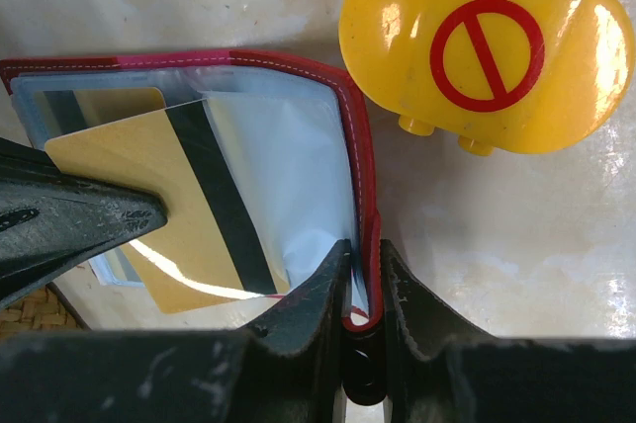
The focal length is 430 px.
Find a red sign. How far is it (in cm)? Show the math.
Pixel: (489, 5)
Edges: (445, 96), (528, 13)
Span in the image = sqrt((528 - 445)^2 + (96 - 13)^2) = 117 px
Real span: about 2.3 cm
Depth = focal length * real span / span in the image = 430 * 2.3 / 117 = 8.5 cm
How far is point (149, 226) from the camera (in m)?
0.147
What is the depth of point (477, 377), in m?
0.031
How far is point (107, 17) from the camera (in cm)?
14.4
